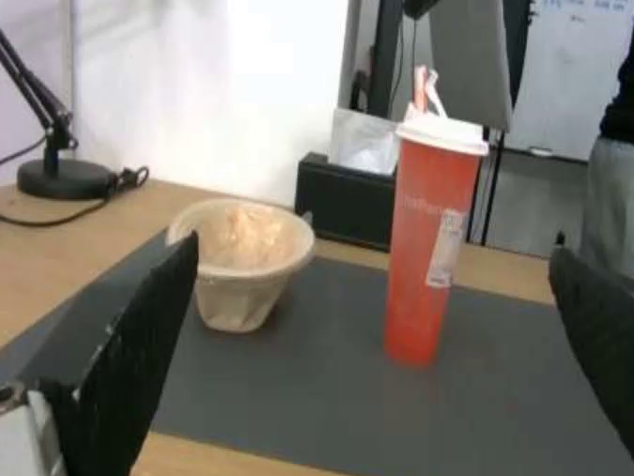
Q: is the camera less than 70 cm away from the red drink cup seen at <431, 242>
(yes/no)
A: Yes.
Q: Tell me: the spot at <112, 204> or the spot at <317, 445>, which is nearer the camera?
A: The spot at <317, 445>.
Q: Could you estimate how far the spot at <376, 436> is from the camera?
A: 35.7 cm.
Q: The red drink cup seen at <431, 242> from the spot at <331, 432>, distance?
A: 16.4 cm.
